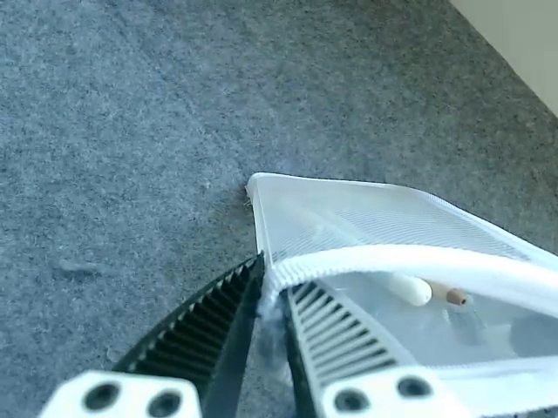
For this image, is the spot at pixel column 290, row 27 less than 630 mm away from the camera? Reply YES or NO.

YES.

Camera distance of the spot at pixel column 334, row 36, in millimetres?

The spot at pixel column 334, row 36 sits about 393 mm away.

How far is the spot at pixel column 73, row 333 from where the picture was taken, in millimetres?

It's roughly 264 mm from the lens.

please estimate depth for the spot at pixel column 135, row 16
[millimetres]

356 mm, roughly.

Which is the more distant of the spot at pixel column 388, row 138 and the spot at pixel column 308, row 353?

I'd go with the spot at pixel column 388, row 138.

Camera distance of the spot at pixel column 88, row 185, in millimetres?

Depth: 299 mm.

Estimate the distance that separates the spot at pixel column 88, row 185 and the spot at pixel column 290, row 27. [millimetres]

roughly 240 mm

